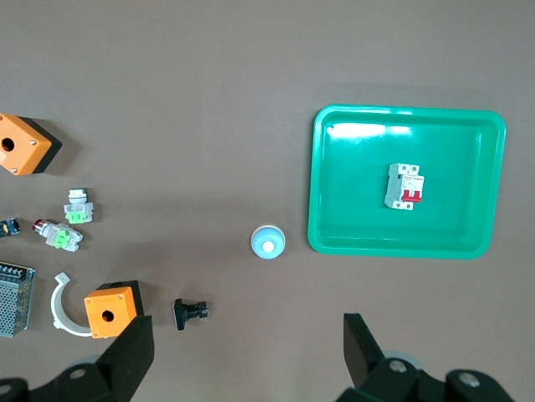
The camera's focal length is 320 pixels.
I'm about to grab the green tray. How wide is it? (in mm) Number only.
338
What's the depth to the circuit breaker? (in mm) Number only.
536
